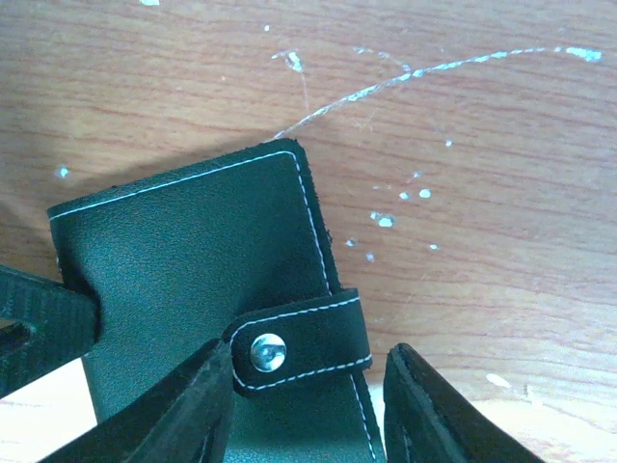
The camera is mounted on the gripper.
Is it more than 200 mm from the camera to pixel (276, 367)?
no
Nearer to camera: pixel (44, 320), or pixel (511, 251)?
Pixel (44, 320) is nearer the lens.
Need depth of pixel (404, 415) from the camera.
77 mm, roughly.
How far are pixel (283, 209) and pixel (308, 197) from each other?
Approximately 7 mm.
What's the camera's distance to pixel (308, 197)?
It's 101 mm away.
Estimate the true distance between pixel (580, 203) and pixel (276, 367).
The distance is about 106 mm.
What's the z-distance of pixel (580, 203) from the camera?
118 mm, roughly.
